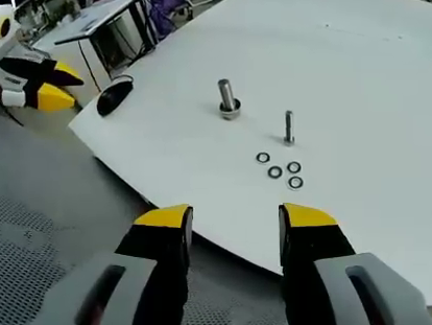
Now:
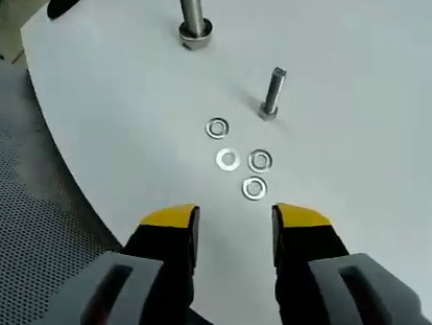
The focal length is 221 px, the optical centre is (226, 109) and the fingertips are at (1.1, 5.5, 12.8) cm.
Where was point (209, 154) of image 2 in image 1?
[262, 174]
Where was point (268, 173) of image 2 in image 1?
[302, 179]
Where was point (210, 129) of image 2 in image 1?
[258, 160]
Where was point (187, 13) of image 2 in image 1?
[224, 97]
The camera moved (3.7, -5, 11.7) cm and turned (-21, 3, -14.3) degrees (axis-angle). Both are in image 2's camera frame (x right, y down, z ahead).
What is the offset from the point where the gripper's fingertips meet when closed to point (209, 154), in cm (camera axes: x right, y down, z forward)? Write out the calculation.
In image 1: (262, 174)
Lens distortion: too large to triangulate
Depth by eye ≈ 17.9 cm
Right of the camera = (x - centre x) * depth / focal length = (209 - 226) * 17.9 / 221 = -1.4 cm
Down from the camera = (y - centre y) * depth / focal length = (154 - 109) * 17.9 / 221 = 3.6 cm
Offset = (right, down, depth) - fingertips = (-1.4, 3.6, 17.9) - (1.1, 5.5, 12.8) = (-2.5, -1.9, 5.1) cm
If I closed now, would that point be between the fingertips? no
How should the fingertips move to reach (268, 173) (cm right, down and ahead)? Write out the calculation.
In image 1: (302, 179)
Lens distortion: too large to triangulate
Depth by eye ≈ 17.0 cm
Right of the camera ≈ 3.4 cm
Down from the camera ≈ 5.2 cm
Offset = (right, down, depth) - fingertips = (3.4, 5.2, 17.0) - (1.1, 5.5, 12.8) = (2.3, -0.3, 4.2) cm
If I closed now, would that point be between the fingertips? no
